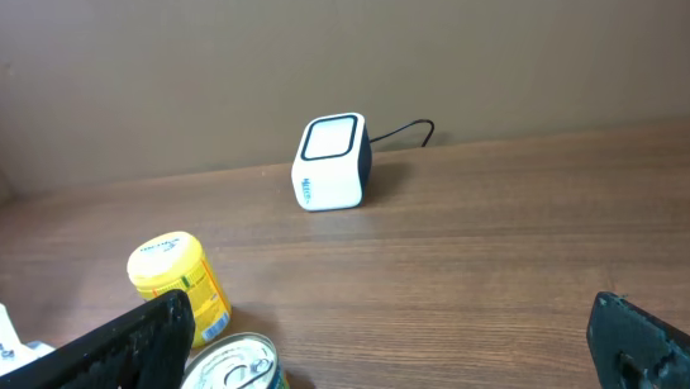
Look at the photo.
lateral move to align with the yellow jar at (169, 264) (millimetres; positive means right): -182
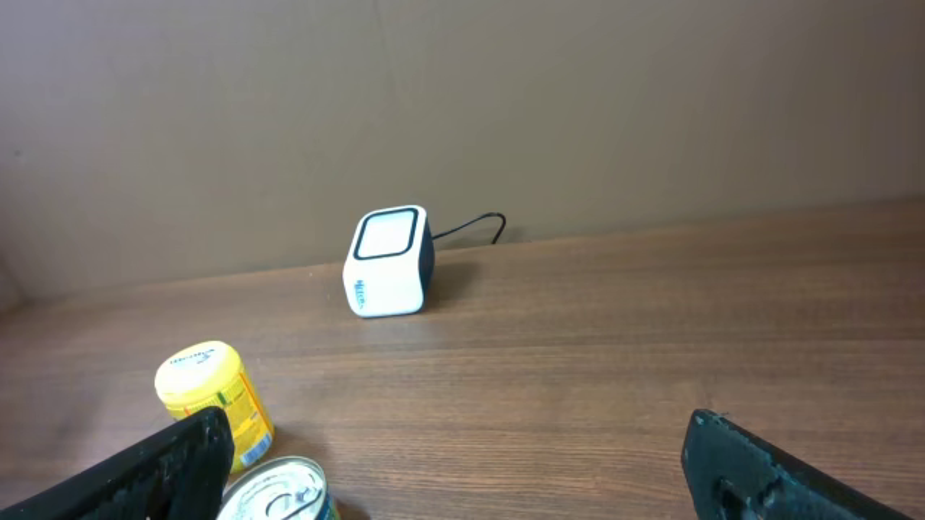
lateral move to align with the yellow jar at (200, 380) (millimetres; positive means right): -184
